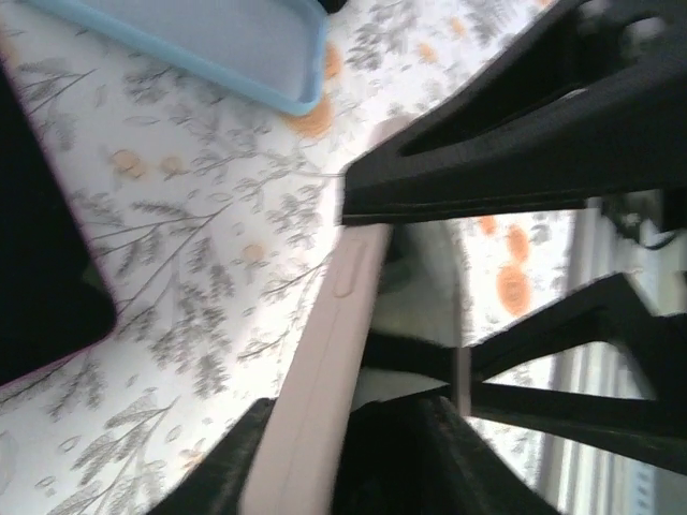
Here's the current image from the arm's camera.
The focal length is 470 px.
1. Is it the case that the spot at pixel <46, 411> lies farther from the camera than the spot at pixel <233, 175>? Answer yes or no.
no
2. Need depth of the spot at pixel <528, 395> from the camera. (in centimeters)
14.1 cm
3. How much distance separates the camera from the spot at pixel <167, 214> in centimeters?
20.5 cm
4. In this picture, how far from the camera is the spot at pixel <492, 135> in centimeters?
8.8 cm
5. How far is the spot at pixel <336, 151> from where the picture was taken in centimeters?
27.3 cm
6. How far into the scene is the spot at pixel <502, 160>, counting from the camera in centimeters?
8.4 cm
